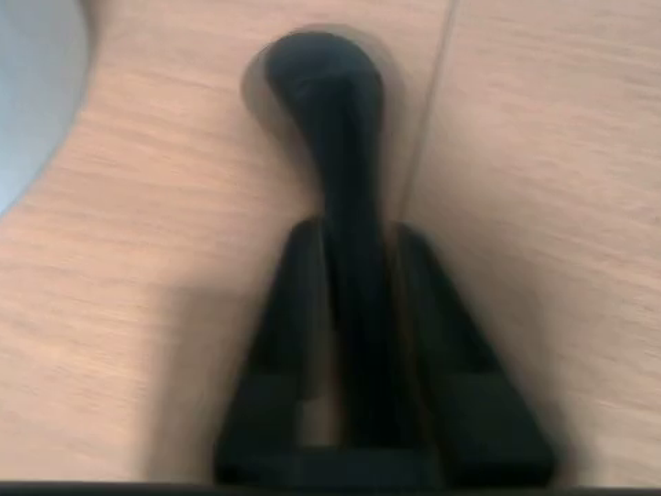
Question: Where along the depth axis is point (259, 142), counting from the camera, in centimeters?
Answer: 15.7

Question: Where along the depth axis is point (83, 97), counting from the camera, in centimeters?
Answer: 16.7

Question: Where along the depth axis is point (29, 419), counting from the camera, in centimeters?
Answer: 13.9

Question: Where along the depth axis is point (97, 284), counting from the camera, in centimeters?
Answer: 15.0

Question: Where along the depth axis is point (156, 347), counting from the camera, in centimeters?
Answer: 14.5

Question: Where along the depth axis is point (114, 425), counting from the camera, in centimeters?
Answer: 13.9

